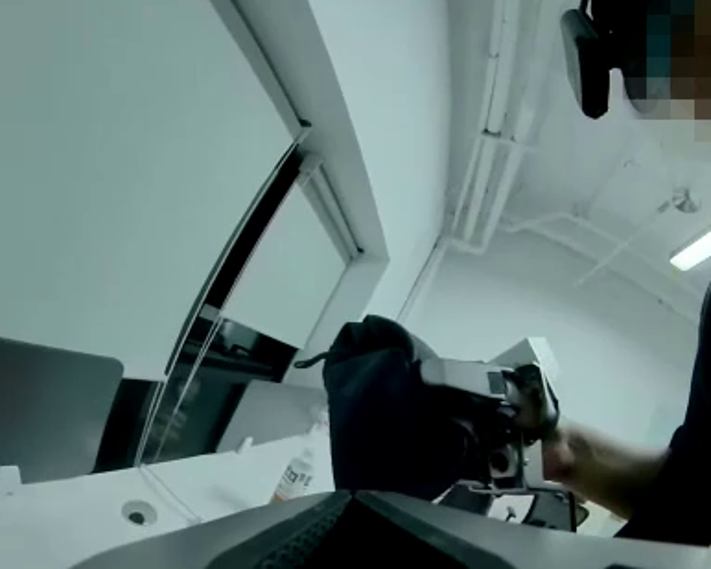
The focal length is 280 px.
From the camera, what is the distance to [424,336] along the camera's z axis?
258.4 centimetres

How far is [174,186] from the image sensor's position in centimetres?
54.6

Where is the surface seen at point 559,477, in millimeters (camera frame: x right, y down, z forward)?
(210, 179, 198)

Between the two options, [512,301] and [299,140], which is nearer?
[299,140]

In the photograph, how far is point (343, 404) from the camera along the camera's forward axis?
7.56 inches

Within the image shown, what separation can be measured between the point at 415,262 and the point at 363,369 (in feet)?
6.864

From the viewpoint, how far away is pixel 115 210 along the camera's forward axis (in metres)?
0.442

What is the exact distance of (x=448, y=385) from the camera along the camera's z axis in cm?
18.6

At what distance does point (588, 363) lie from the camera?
2.236 m

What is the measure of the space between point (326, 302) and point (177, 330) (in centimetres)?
91.5

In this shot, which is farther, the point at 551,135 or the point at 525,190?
the point at 525,190

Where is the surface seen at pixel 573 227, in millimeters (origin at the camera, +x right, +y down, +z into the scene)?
(2252, -709, 2584)

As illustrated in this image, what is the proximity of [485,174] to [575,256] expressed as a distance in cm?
166.1

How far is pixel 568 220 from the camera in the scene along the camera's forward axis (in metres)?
2.619

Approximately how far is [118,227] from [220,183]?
0.872 feet

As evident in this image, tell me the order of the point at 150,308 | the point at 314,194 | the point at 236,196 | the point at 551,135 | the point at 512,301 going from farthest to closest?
the point at 512,301, the point at 551,135, the point at 314,194, the point at 236,196, the point at 150,308

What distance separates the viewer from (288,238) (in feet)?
3.427

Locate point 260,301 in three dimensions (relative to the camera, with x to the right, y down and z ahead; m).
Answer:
(-0.351, 0.053, 1.008)

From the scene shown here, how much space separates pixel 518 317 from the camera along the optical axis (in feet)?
8.241

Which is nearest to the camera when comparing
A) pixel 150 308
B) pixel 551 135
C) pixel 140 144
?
pixel 140 144

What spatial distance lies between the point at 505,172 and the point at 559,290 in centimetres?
150.1

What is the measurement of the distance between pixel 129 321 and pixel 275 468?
60.3cm

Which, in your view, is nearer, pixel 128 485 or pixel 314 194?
pixel 128 485
